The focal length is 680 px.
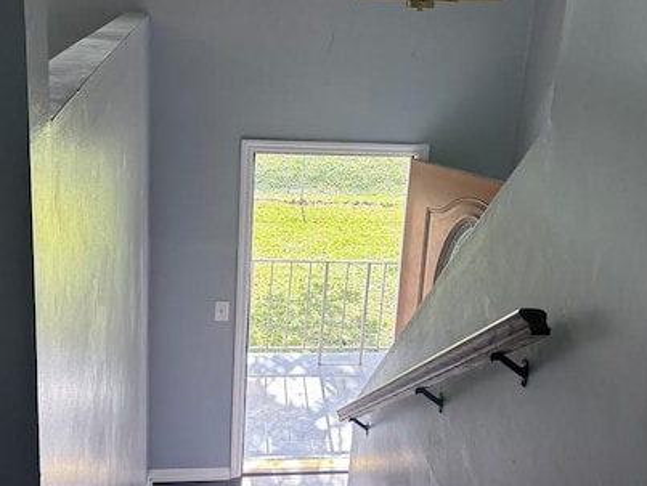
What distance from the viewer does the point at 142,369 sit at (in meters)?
3.51

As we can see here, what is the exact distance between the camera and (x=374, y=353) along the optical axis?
5.70 m

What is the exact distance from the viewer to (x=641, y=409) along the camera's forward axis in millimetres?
954

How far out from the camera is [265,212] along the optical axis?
5.07m

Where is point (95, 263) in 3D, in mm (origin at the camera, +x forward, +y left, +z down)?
(1656, 556, 50)

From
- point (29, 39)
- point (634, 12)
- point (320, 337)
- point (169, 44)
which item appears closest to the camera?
point (29, 39)

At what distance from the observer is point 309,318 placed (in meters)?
5.57

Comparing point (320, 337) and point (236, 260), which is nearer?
point (236, 260)

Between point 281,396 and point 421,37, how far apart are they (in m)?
2.90

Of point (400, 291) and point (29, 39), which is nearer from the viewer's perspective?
point (29, 39)

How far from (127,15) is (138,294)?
1.33m

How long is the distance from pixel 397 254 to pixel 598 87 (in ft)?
12.1

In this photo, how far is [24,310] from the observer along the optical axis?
869 millimetres

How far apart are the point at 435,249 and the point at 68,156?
9.37ft

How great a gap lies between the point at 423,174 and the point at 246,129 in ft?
3.31

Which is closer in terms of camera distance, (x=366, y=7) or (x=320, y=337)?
(x=366, y=7)

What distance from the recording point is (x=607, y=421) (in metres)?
1.04

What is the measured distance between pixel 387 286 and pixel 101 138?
4030 mm

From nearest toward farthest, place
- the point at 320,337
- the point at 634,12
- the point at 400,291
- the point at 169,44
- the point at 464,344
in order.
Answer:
the point at 634,12
the point at 464,344
the point at 169,44
the point at 400,291
the point at 320,337

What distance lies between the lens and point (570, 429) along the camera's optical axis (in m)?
1.15

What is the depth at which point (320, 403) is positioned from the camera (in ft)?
17.1

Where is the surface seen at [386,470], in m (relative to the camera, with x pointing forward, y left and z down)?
(2.47, -0.22, 0.80)

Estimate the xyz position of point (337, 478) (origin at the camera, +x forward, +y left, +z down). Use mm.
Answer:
(4573, -91, 1529)
